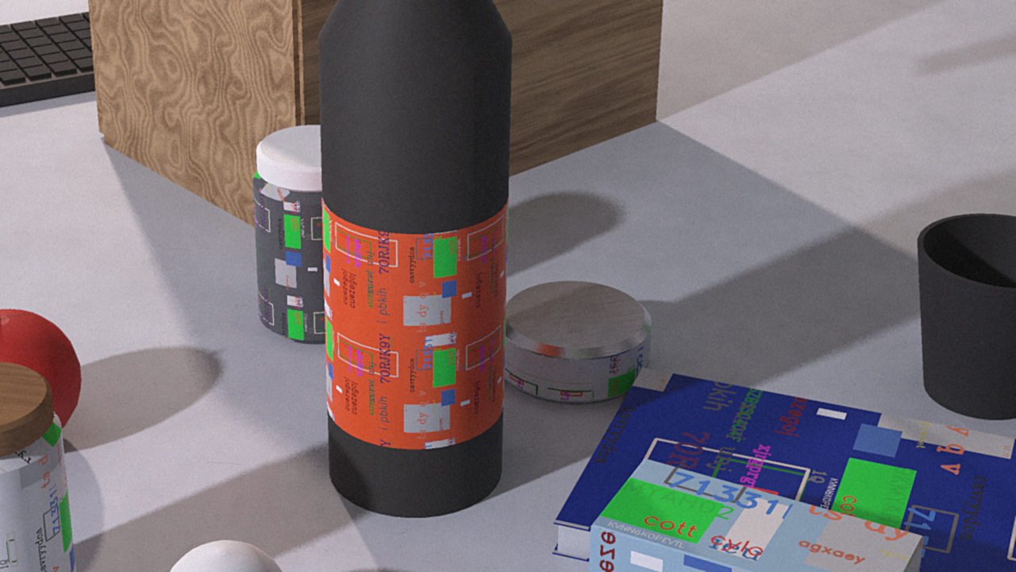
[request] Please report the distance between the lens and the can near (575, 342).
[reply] 103.6 centimetres
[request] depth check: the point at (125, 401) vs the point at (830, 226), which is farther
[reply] the point at (830, 226)
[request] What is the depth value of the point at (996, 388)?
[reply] 102.9 centimetres
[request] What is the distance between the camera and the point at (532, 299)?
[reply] 107.7 centimetres
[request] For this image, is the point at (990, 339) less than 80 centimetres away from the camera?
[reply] no
